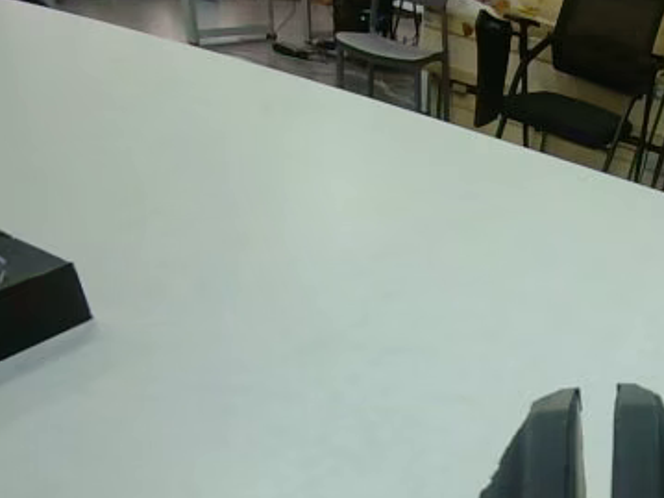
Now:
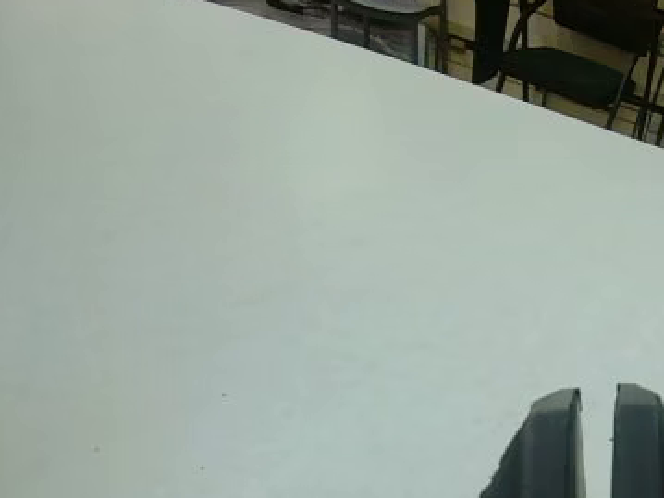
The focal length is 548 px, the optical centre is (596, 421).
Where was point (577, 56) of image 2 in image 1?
[576, 99]
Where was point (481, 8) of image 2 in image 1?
[483, 54]
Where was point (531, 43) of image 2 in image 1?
[531, 88]
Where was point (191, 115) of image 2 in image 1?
[219, 171]
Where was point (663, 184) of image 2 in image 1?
out of view
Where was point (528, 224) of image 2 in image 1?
[547, 274]
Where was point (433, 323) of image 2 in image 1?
[465, 376]
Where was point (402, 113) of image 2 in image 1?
[420, 166]
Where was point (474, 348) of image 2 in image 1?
[505, 401]
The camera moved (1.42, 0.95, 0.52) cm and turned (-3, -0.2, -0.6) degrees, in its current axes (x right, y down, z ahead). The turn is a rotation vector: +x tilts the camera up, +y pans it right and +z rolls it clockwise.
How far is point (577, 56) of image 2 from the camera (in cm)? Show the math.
Same point in image 1: (576, 99)
Lens distortion: small
Corrected for the turn = (576, 99) rotated by (3, 0.2, 0.6) degrees = (581, 59)
Shift in x = 581 − 577 = 4 px, too small to triangulate
Depth ≈ 213.6 cm
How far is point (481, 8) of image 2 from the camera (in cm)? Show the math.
Same point in image 1: (483, 54)
Lens distortion: small
Corrected for the turn = (483, 54) rotated by (3, 0.2, 0.6) degrees = (485, 10)
Shift in x = 485 − 481 = 4 px, too small to triangulate
Depth ≈ 188.3 cm
